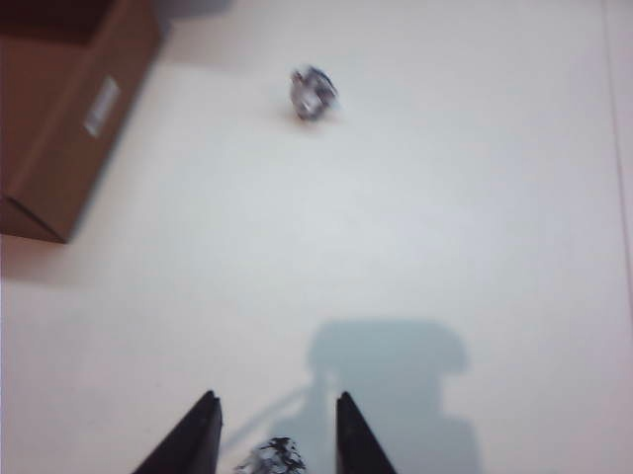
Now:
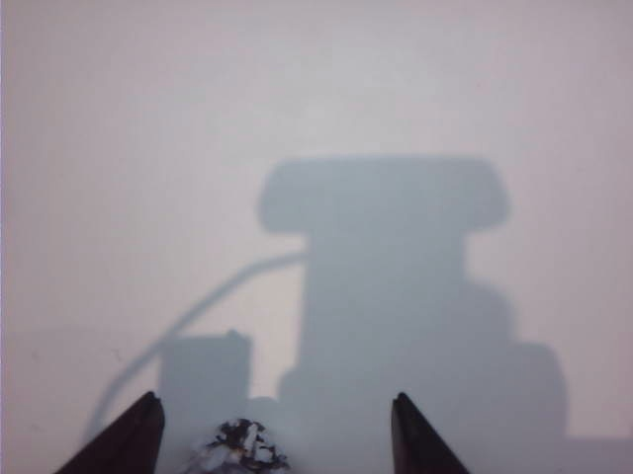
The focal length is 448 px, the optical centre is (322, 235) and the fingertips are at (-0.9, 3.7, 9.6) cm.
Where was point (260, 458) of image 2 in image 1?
[293, 458]
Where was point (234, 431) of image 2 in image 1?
[280, 440]
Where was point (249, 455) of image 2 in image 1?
[287, 455]
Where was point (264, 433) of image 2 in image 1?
[296, 446]
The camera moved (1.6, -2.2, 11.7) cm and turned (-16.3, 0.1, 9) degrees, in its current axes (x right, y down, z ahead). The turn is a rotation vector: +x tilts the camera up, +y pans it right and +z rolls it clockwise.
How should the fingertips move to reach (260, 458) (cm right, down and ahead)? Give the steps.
Match in image 1: (293, 458)
Lens distortion: small
Corrected for the turn = (293, 458) rotated by (16.3, -0.1, -9) degrees = (317, 317)
Disparity in y = 317 - 458 = -141 px
Pixels from centre = 317 - 235 = 82 px
Depth = (focal length * move down - pixels from centre * move ahead) / disparity = (448 * (-2.2) - 82 * 11.7) / (-141) = (-985.6 - 959.4) / (-141) = -1945 / (-141) = 13.8 cm
Right of the camera = (x - centre x) * depth / focal length = (260 - 322) * 13.8 / 448 = -1.9 cm
Down from the camera = (y - centre y) * depth / focal length = (458 - 235) * 13.8 / 448 = 6.9 cm
Offset = (right, down, depth) - fingertips = (-1.9, 6.9, 13.8) - (-0.9, 3.7, 9.6) = (-1.0, 3.2, 4.2) cm
Would the fingertips close on that exact spot? no
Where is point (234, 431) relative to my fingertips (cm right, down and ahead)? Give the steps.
Match in image 1: (280, 440)
Lens distortion: small
Corrected for the turn = (280, 440) rotated by (16.3, -0.1, -9) degrees = (303, 304)
Disparity in y = 304 - 431 = -127 px
Pixels from centre = 304 - 235 = 69 px
Depth = (focal length * move down - pixels from centre * move ahead) / disparity = (448 * (-2.2) - 69 * 11.7) / (-127) = (-985.6 - 807.3) / (-127) = -1792.9 / (-127) = 14.1 cm
Right of the camera = (x - centre x) * depth / focal length = (234 - 322) * 14.1 / 448 = -2.8 cm
Down from the camera = (y - centre y) * depth / focal length = (431 - 235) * 14.1 / 448 = 6.2 cm
Offset = (right, down, depth) - fingertips = (-2.8, 6.2, 14.1) - (-0.9, 3.7, 9.6) = (-1.9, 2.5, 4.5) cm
Would the fingertips close on that exact spot? no
